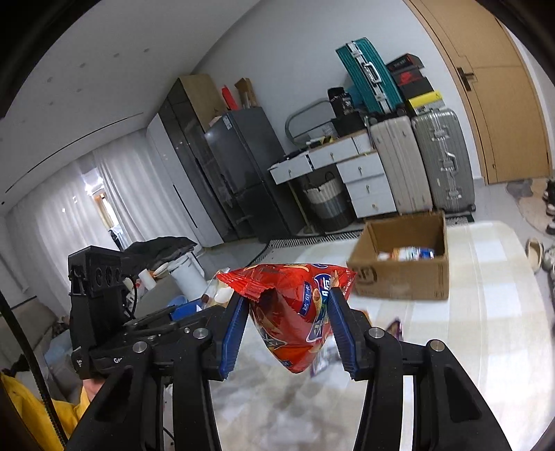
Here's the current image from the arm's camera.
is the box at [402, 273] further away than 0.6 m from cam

no

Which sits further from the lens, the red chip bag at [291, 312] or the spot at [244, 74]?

the spot at [244, 74]

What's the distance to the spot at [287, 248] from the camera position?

around 218 cm

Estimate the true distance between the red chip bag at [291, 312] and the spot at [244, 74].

around 292 cm

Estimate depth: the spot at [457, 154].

around 104 cm

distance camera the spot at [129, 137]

around 273 cm

